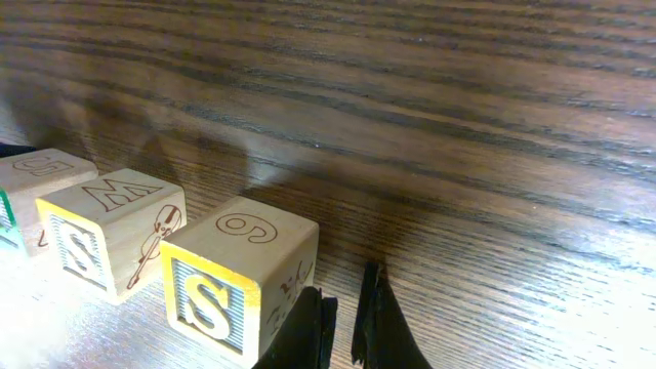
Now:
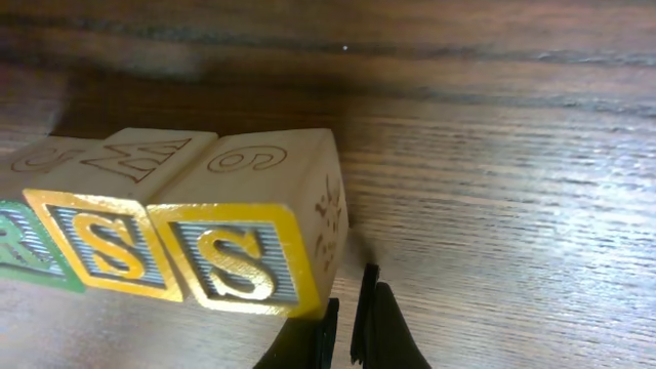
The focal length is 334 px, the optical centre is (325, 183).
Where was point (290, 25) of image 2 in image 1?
[280, 121]
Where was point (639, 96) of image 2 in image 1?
[542, 228]
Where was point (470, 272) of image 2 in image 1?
hidden
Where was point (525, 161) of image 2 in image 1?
[454, 263]
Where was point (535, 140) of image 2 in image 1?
[461, 247]
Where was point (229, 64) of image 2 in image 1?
[235, 140]
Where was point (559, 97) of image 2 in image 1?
[478, 215]
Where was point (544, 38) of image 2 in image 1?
[464, 167]
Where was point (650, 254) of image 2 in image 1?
out of view
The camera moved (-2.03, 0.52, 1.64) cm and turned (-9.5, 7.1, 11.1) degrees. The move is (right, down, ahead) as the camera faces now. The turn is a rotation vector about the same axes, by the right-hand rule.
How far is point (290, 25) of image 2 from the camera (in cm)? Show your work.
In image 1: (280, 121)
Lens distortion: small
Without the rotation = (280, 121) rotated by (9.5, -7.1, -11.1) degrees = (216, 74)
Parallax in x = 216 - 290 = -74 px
Pixels from centre = 216 - 325 = -109 px
Depth = (focal length * move right - pixels from centre * move ahead) / parallax = (334 * (-2.03) - (-109) * 1.64) / (-74) = (-678.02 - (-178.76)) / (-74) = -499.26 / (-74) = 6.7 cm
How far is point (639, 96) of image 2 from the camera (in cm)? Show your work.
In image 1: (542, 228)
Lens distortion: small
Without the rotation = (542, 228) rotated by (9.5, -7.1, -11.1) degrees = (487, 136)
Parallax in x = 487 - 639 = -152 px
Pixels from centre = 487 - 325 = 162 px
Depth = (focal length * move right - pixels from centre * move ahead) / parallax = (334 * (-2.03) - 162 * 1.64) / (-152) = (-678.02 - 265.68) / (-152) = -943.7 / (-152) = 6.2 cm
